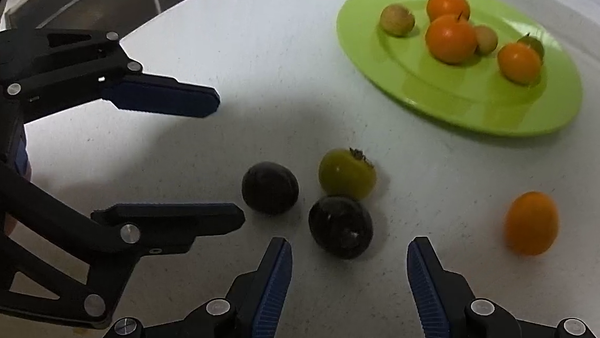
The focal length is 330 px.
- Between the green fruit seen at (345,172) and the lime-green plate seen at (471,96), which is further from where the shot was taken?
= lime-green plate
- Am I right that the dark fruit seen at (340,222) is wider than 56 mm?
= Nope
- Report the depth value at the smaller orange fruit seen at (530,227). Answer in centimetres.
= 14.3
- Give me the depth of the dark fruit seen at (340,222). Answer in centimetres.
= 13.8
